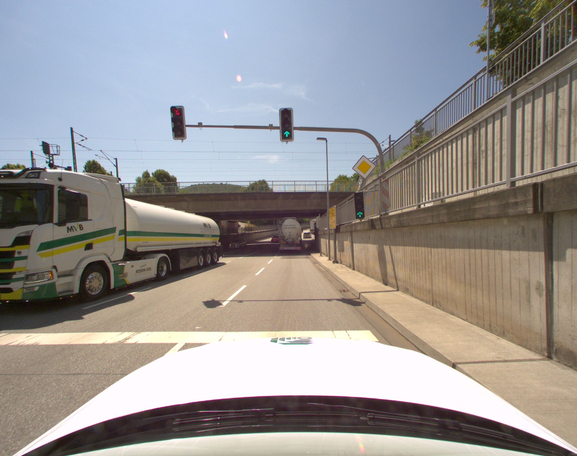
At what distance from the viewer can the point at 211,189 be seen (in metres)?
26.8

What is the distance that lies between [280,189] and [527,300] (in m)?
25.4

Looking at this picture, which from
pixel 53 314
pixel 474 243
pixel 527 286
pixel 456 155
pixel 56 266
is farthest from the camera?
pixel 56 266

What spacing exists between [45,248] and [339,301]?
737cm

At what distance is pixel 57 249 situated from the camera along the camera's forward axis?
620cm

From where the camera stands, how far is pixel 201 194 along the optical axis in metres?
26.4

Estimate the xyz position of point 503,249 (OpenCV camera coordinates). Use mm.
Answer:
(2845, 282, 3395)

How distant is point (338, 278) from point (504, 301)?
22.3 feet

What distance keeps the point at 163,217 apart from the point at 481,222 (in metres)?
11.1

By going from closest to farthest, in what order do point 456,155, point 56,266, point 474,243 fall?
point 474,243, point 456,155, point 56,266

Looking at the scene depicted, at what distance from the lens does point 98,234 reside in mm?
7122

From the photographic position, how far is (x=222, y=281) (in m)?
10.2

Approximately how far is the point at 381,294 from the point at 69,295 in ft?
25.4

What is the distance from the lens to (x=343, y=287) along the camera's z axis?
8.45 m

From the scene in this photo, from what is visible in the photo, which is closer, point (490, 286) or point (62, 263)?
point (490, 286)

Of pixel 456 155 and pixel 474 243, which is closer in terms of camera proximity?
pixel 474 243

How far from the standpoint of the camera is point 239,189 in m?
30.5

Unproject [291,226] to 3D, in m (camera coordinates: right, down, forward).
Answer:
(0.34, -0.16, 26.63)

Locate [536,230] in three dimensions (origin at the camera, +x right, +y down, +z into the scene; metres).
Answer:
(2.82, 0.03, 2.93)

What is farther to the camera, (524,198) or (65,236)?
(65,236)

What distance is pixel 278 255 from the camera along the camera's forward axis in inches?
1028

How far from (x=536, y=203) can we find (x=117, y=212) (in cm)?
961

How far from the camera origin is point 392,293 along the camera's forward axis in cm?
653
